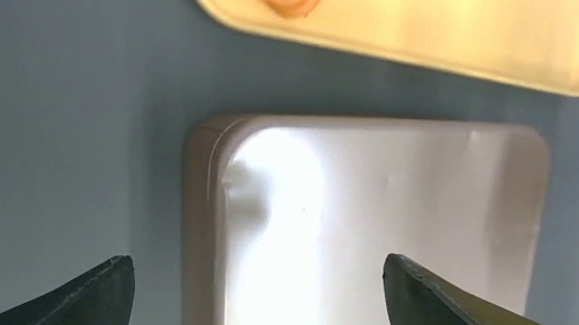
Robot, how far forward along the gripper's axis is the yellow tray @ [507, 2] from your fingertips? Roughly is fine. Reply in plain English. Along the gripper's pointing direction, the yellow tray lies ahead of the fingertips by 20 centimetres.
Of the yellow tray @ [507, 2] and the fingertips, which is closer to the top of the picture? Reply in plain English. The yellow tray @ [507, 2] is closer to the top edge than the fingertips.
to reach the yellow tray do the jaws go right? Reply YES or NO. YES
